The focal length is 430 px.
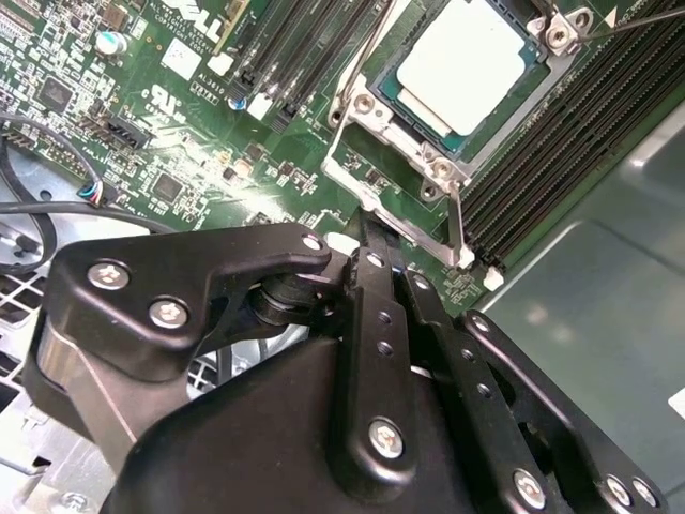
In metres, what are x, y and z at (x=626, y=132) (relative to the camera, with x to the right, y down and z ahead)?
(0.132, -0.056, 0.193)

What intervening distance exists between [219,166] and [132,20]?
0.067 meters

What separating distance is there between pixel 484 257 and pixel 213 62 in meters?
0.147

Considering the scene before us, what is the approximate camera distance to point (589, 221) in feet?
0.660

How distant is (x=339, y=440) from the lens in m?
0.063

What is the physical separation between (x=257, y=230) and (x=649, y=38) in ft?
0.621

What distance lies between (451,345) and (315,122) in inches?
5.03

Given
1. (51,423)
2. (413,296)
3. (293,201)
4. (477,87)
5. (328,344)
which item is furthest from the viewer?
(293,201)

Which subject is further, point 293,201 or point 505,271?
point 505,271

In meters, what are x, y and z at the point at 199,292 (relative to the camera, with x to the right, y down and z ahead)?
(-0.027, 0.007, 0.080)

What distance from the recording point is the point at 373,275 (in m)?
0.120

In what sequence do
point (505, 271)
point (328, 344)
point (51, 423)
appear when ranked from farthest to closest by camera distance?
point (505, 271) > point (51, 423) > point (328, 344)

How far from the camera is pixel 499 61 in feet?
0.575

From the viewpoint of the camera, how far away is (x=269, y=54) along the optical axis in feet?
0.573

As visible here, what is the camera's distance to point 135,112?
0.612 ft

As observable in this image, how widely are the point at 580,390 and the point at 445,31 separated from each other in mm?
148

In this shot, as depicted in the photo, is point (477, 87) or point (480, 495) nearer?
point (480, 495)

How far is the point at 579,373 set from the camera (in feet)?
0.524

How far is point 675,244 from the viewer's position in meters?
0.158

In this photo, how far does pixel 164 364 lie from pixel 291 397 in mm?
22

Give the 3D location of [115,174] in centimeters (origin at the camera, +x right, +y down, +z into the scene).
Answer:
(-10.6, -3.7, 19.8)

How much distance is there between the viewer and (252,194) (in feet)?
0.669

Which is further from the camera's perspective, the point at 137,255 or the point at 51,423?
the point at 51,423
